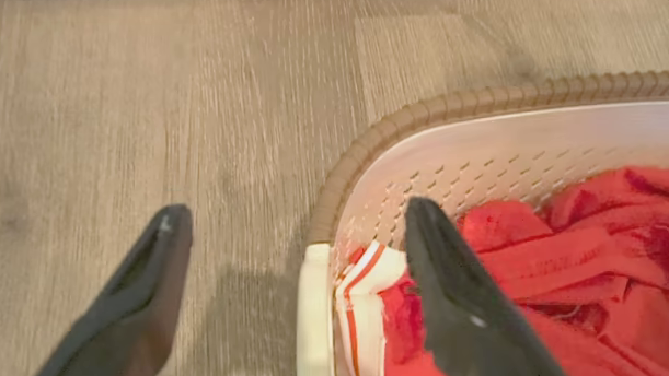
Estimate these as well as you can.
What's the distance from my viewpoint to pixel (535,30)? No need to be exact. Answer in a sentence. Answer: In this image, the depth of pixel (535,30) is roughly 42 centimetres.
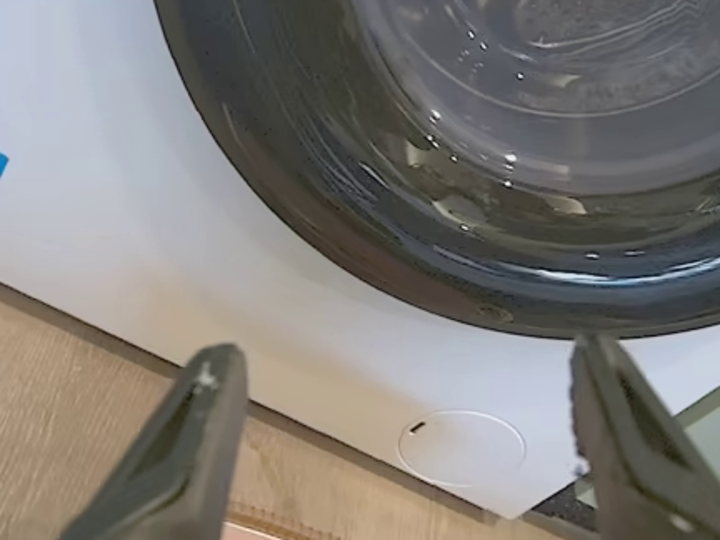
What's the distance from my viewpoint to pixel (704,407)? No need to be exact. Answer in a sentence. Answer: In this image, the depth of pixel (704,407) is roughly 65 centimetres.
